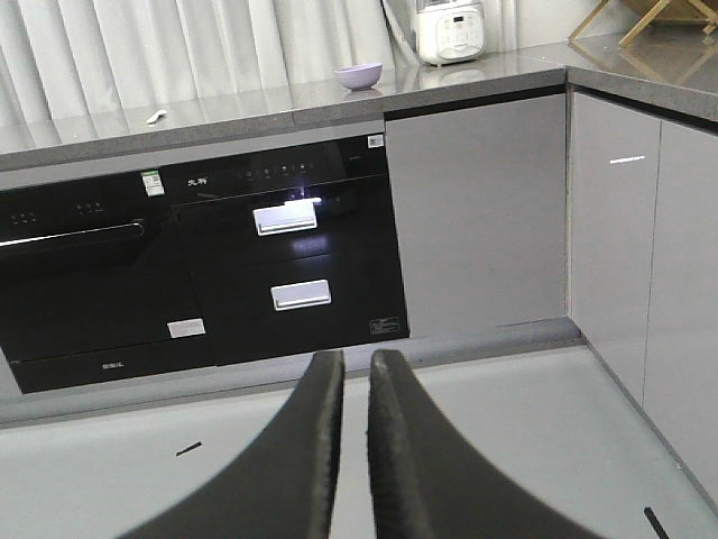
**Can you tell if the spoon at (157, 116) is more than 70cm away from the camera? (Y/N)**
Y

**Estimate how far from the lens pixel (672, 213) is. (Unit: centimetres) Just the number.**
101.6

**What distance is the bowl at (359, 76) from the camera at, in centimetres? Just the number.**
148.0

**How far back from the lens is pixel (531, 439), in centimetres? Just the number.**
134.5

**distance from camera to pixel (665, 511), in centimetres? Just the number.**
111.4

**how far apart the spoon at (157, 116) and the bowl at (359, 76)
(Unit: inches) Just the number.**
22.9

